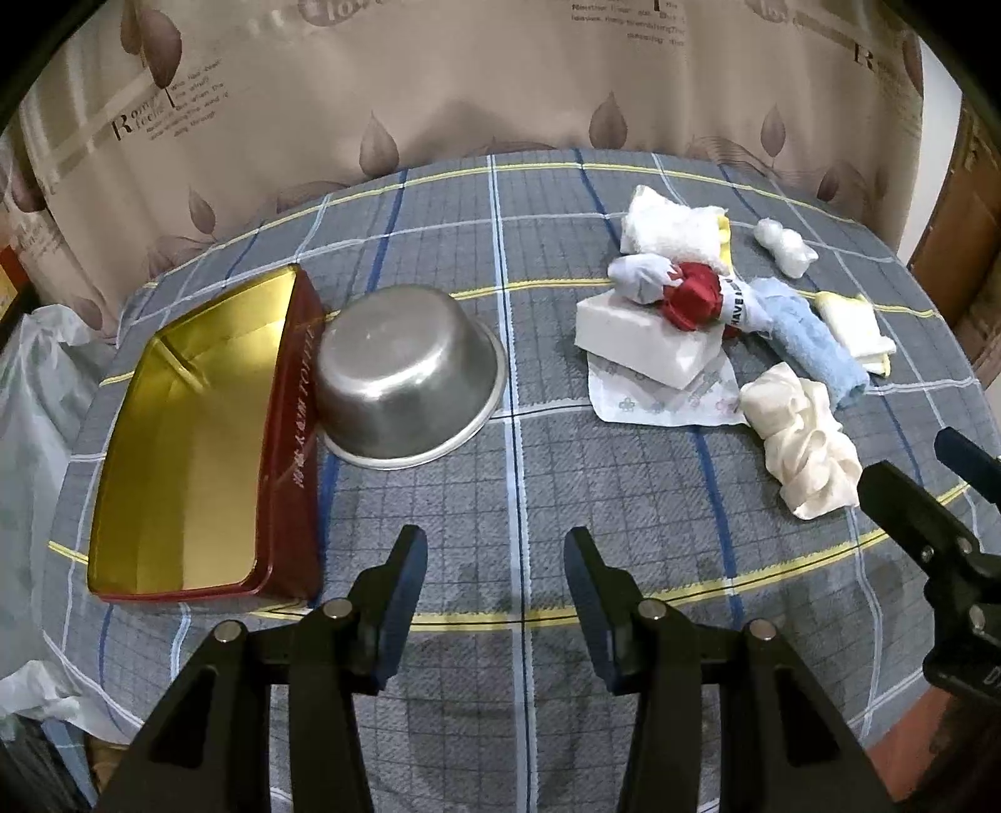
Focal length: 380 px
[INFO] the patterned sheet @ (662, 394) z distance from camera: 198 mm
[INFO] the red-and-white garment z distance from camera: 148 mm
[INFO] the cream scrunchie z distance from camera: 148 mm
[INFO] the white block z distance from camera: 180 mm
[INFO] the upturned steel bowl z distance from camera: 187 mm
[INFO] the rolled blue towel z distance from camera: 187 mm
